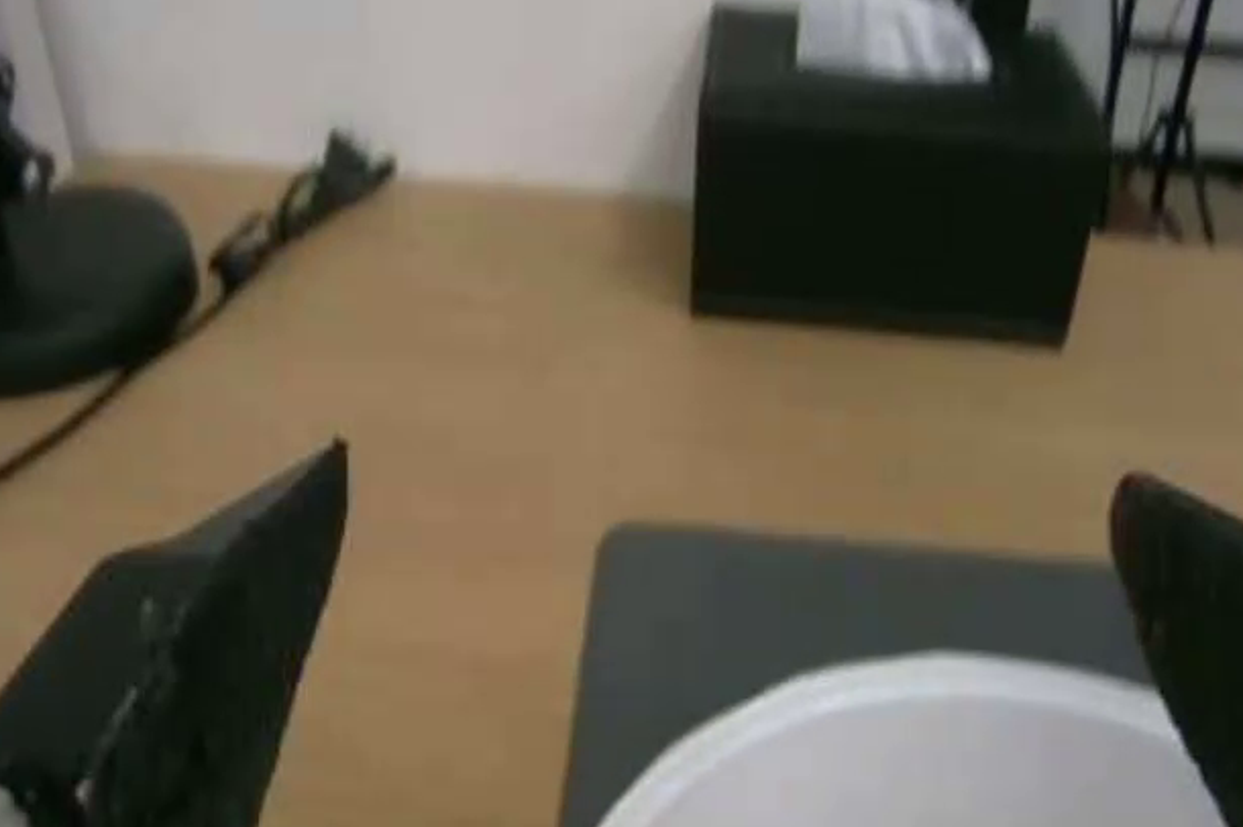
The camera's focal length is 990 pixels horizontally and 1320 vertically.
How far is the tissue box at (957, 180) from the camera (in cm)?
48.8
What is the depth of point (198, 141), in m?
0.659
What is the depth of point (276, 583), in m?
0.108
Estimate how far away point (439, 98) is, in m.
0.633
